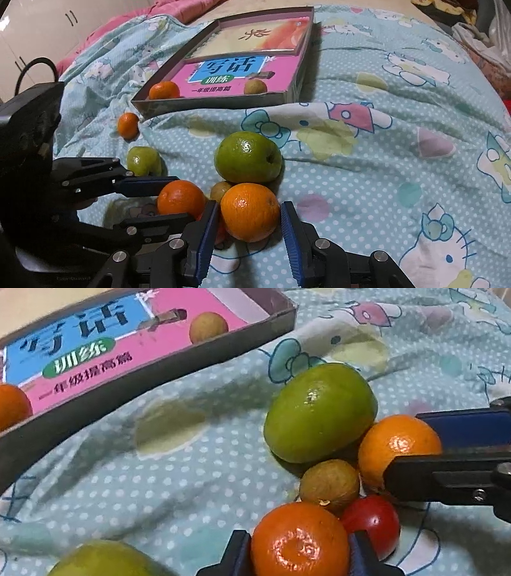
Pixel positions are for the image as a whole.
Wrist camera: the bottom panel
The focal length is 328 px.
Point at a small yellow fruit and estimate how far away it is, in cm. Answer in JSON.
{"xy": [208, 327], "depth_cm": 16.2}
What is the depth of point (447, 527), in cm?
14.5
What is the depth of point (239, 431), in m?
0.151
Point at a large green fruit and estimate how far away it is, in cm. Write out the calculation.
Pixel: (320, 412)
Endpoints: (266, 443), (369, 384)
Apparent size = √((369 − 266)² + (443 − 384)²) = 119 px
Actual size ≈ 5.2 cm
Distance from the camera = focal length × actual size ÷ apparent size = 328 × 5.2 ÷ 119 = 14.3 cm
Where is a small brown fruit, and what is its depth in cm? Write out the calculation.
Pixel: (330, 485)
Endpoints: (305, 472), (359, 496)
Apparent size = √((359 − 305)² + (496 − 472)²) = 59 px
Actual size ≈ 2.6 cm
Distance from the camera = focal length × actual size ÷ apparent size = 328 × 2.6 ÷ 59 = 14.5 cm
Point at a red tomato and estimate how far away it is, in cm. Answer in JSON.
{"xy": [372, 519], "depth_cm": 12.6}
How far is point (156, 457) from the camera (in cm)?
13.1
